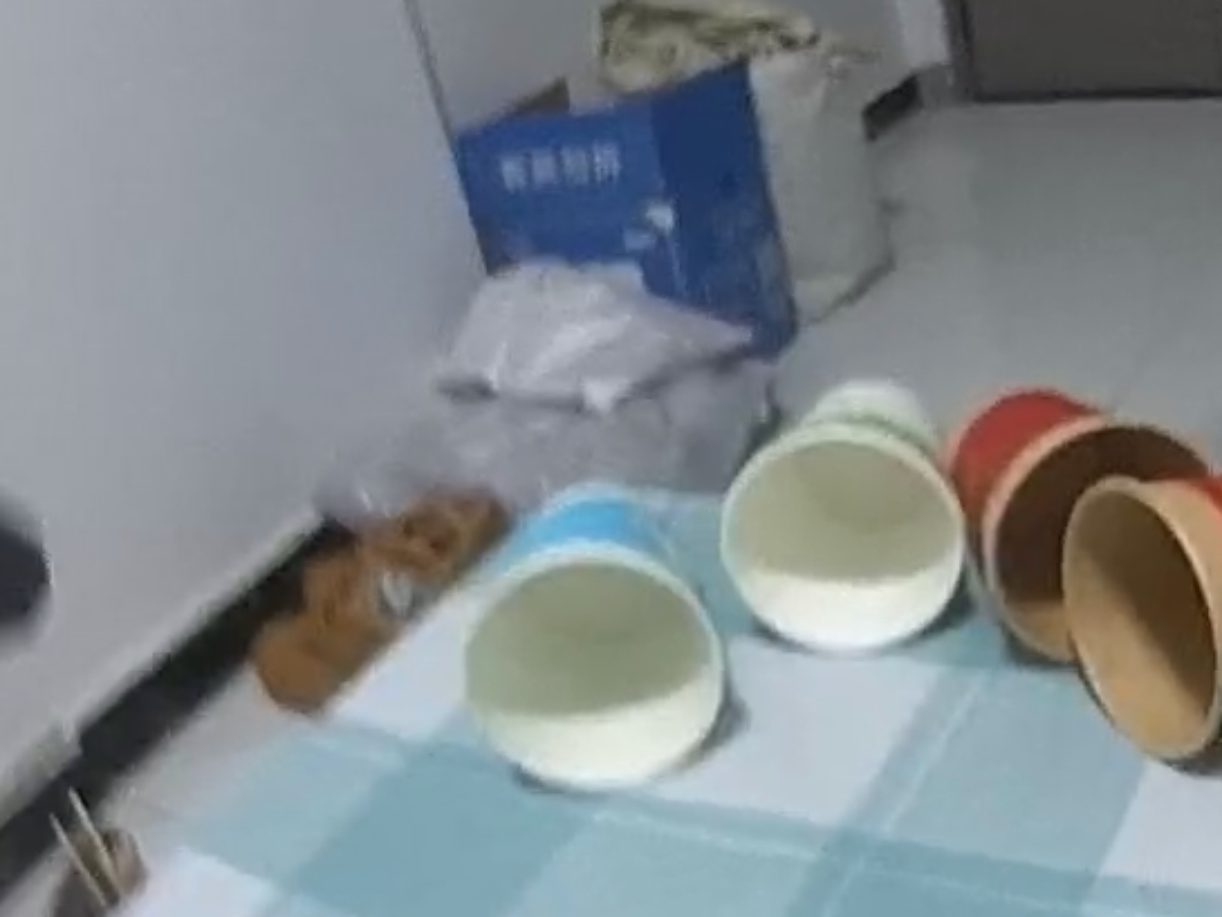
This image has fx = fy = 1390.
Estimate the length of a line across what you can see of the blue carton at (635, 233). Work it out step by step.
Actual size ~ 34.8 cm
Edges: (488, 266), (771, 204)
Size in pixels = sqrt((771 - 488)**2 + (266 - 204)**2) = 290 px
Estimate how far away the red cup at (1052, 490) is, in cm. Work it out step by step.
Actual size ~ 5.8 cm
Edges: (985, 586), (1106, 414)
Size in pixels = sqrt((1106 - 985)**2 + (586 - 414)**2) = 210 px
Distance = focal length * actual size / size in pixels = 1390 * 5.8 / 210 = 38.4 cm
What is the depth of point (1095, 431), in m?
0.371
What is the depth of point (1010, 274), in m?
1.849
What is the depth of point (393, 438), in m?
1.461
